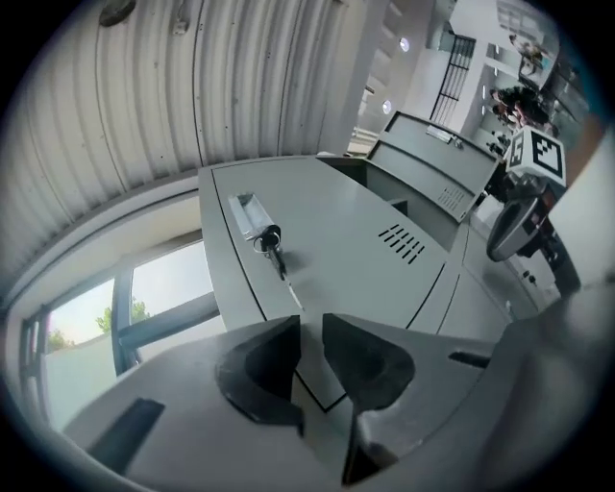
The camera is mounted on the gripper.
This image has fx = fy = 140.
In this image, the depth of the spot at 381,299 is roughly 140 mm.
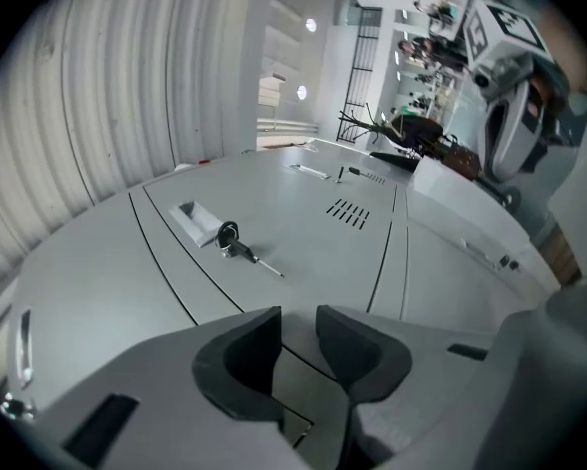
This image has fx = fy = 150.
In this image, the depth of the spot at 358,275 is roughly 143 mm.
